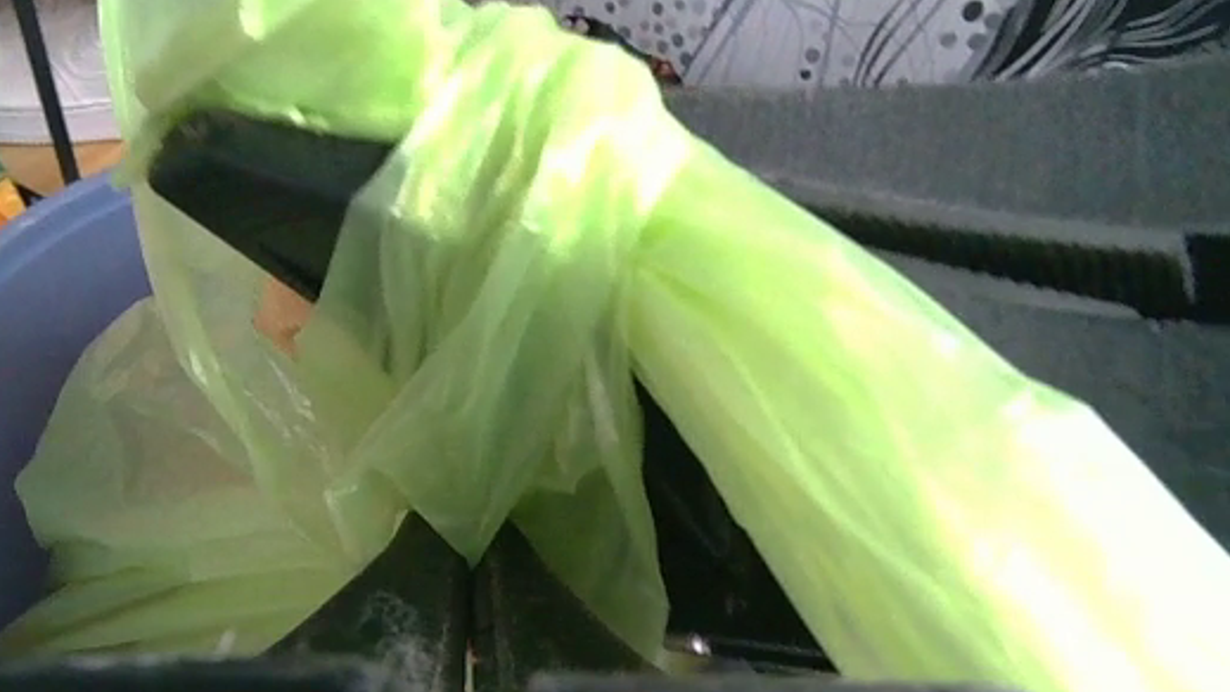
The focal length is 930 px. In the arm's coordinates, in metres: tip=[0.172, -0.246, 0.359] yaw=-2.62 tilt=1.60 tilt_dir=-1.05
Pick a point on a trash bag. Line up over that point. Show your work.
Trash bag: pixel (553, 250)
Where the gripper would land: (470, 495)
Error right in the picture ≈ 0.000 m
Error up in the picture ≈ -0.009 m (measured in the arm's xy plane; from this camera angle, the point appears above the landing spot)
Picture right, in the arm's axes = (cos(yaw), sin(yaw)) = (cos(-2.62), sin(-2.62)) = (-0.867, -0.498)
Picture up, in the arm's axes = (-sin(yaw), cos(yaw)) = (0.498, -0.867)
Move = error right * picture right + error up * picture up = 0.000 * (-0.867, -0.498) + (-0.009) * (0.498, -0.867) = (-0.004, 0.008) m
New position = tip + move = (0.172, -0.246) + (-0.004, 0.008) = (0.168, -0.238) m
Length of the move = sqrt((-0.004)^2 + 0.008^2) = 0.009 m
Lined up before the move (within 0.02 m)? 0.009 < 0.02, so yes
